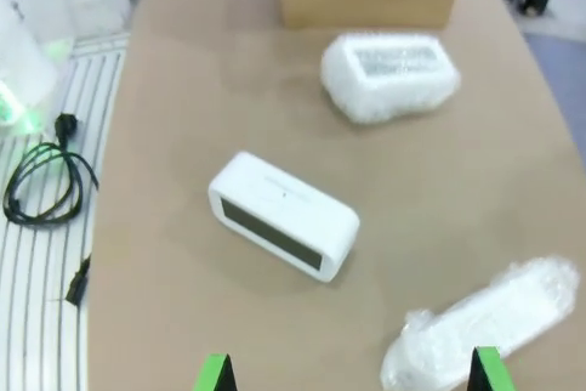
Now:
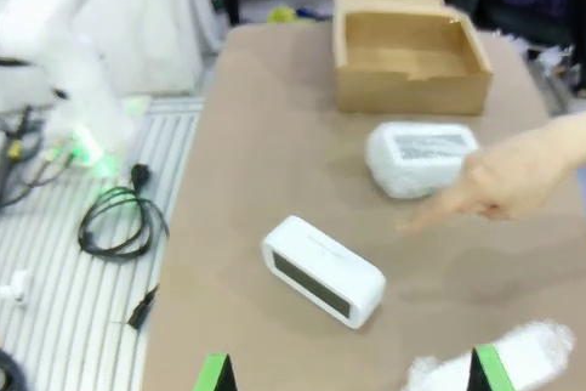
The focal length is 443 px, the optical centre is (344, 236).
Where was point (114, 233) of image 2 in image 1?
[42, 197]
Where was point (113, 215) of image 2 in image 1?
[39, 176]
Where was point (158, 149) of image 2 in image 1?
[83, 95]
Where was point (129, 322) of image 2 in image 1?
[67, 298]
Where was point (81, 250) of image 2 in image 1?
[9, 222]
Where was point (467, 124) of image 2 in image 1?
[435, 35]
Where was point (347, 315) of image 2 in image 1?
[318, 267]
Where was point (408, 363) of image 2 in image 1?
[396, 320]
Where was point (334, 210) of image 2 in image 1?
[288, 142]
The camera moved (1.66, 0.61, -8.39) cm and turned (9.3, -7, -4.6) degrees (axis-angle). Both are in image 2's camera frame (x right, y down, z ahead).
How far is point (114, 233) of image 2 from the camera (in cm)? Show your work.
Same point in image 1: (42, 197)
Lens distortion: too large to triangulate
Estimated depth ≈ 70.9 cm
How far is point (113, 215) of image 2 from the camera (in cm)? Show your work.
Same point in image 1: (39, 176)
Lens distortion: too large to triangulate
Estimated depth ≈ 72.7 cm
